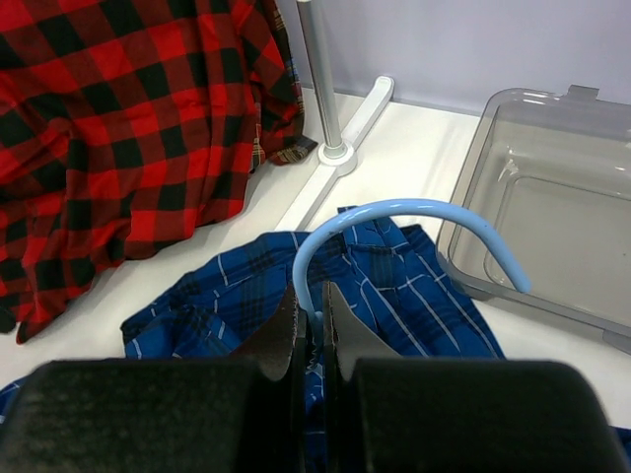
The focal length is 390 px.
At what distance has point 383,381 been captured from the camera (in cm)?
3.8

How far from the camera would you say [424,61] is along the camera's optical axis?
1.979 feet

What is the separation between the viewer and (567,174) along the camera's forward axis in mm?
533

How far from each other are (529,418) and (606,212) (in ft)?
1.941

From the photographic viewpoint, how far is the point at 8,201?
0.581m

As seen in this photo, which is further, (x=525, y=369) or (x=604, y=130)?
(x=604, y=130)

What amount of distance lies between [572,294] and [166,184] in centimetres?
53.1

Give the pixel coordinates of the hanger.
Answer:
[394,211]

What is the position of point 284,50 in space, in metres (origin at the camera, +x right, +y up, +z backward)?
(-0.048, 0.262, -0.530)

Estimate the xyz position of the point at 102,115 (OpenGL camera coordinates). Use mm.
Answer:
(-303, 174, -532)

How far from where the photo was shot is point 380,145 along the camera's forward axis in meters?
0.614

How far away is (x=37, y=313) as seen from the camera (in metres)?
0.500

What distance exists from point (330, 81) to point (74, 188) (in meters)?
0.366

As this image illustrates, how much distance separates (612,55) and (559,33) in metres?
0.072

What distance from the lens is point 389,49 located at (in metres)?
0.612

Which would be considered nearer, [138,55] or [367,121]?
[138,55]

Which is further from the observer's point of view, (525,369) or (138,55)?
(138,55)

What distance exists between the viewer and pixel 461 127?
0.612 meters
